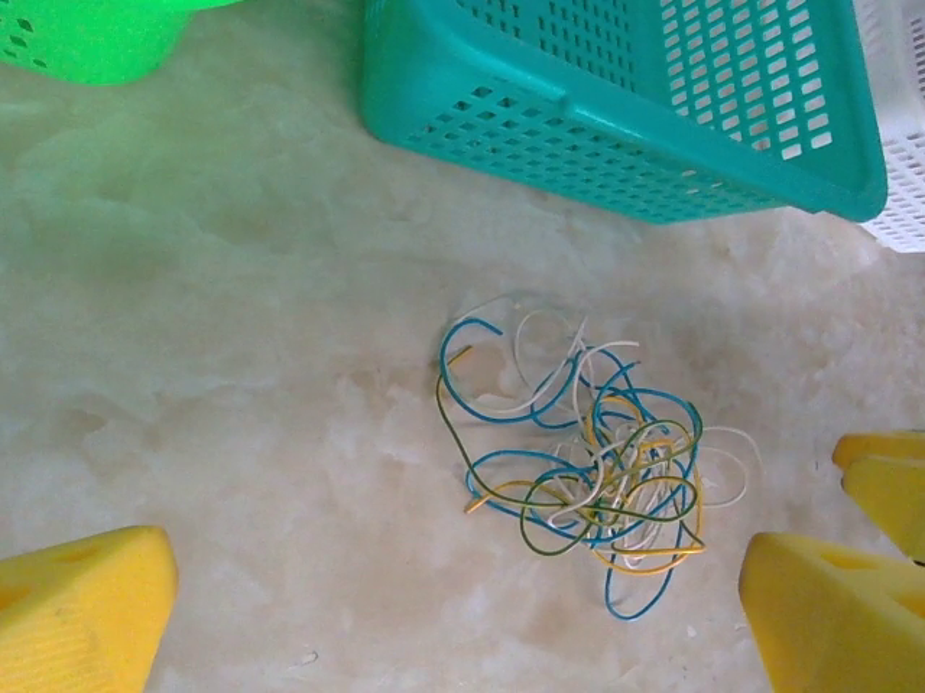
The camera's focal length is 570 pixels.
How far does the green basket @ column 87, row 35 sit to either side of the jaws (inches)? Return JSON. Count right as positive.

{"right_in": -4}

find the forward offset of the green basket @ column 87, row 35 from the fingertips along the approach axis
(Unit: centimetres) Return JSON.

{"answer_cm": 11}

